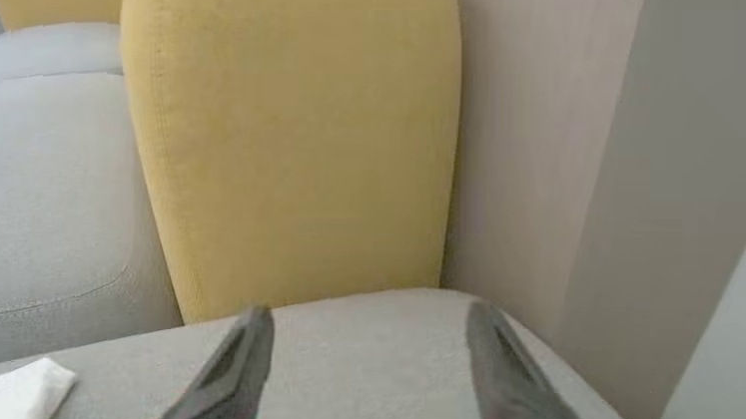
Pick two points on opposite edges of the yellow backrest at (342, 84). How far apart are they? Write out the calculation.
Real size ≈ 29.7 cm
Edge pixels: (133, 115), (460, 67)
Size in the image = √((460 − 133)² + (115 − 67)²) = 331 px
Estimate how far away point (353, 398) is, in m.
0.33
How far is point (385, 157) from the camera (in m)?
0.47
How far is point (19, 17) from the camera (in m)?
2.20
